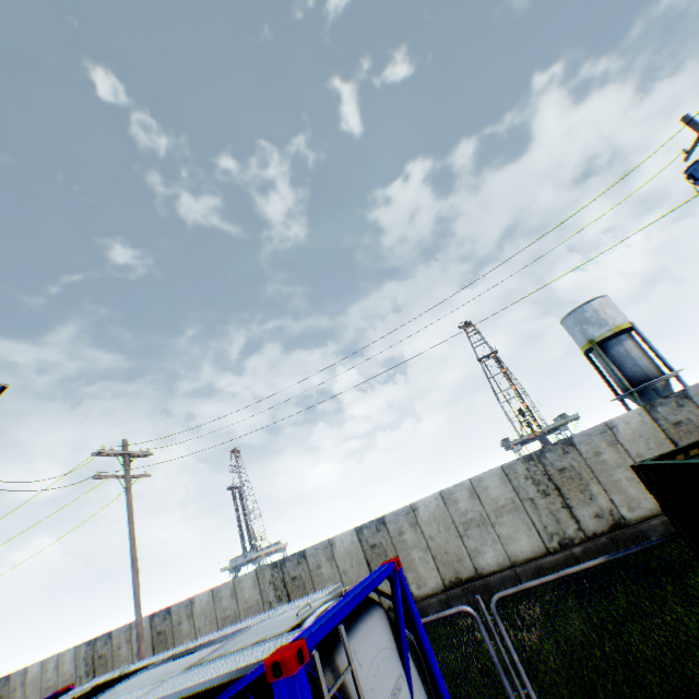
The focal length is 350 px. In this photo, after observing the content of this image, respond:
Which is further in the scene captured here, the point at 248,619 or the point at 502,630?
the point at 248,619

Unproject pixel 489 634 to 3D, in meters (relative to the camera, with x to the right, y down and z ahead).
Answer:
(3.58, 7.26, 8.91)

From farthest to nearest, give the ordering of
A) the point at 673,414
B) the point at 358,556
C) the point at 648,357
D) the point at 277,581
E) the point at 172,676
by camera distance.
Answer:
the point at 648,357
the point at 277,581
the point at 358,556
the point at 673,414
the point at 172,676

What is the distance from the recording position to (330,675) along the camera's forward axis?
9.70 feet

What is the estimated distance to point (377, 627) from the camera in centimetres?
390

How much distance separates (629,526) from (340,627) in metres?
12.0

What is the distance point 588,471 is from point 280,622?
1160cm

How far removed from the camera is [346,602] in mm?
3348

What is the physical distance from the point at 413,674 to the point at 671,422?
12.0m

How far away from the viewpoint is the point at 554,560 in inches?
440

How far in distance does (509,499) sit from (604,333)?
22538 mm

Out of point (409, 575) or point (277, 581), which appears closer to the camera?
point (409, 575)

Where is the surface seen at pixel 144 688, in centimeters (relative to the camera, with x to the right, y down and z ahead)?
(-202, 335, 345)

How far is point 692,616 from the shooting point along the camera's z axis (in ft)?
20.4

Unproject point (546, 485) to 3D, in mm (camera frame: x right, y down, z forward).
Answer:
(6703, 4623, 11883)

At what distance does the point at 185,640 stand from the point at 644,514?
18366 mm

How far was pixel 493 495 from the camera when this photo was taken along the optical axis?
12391 millimetres

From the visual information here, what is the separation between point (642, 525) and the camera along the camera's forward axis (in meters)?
10.6

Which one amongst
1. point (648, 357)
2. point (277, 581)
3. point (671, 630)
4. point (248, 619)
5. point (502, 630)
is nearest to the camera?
point (502, 630)

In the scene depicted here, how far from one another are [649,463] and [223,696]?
186 inches

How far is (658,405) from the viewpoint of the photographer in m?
11.4

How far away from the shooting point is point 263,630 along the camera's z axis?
382 centimetres

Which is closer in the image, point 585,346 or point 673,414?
point 673,414
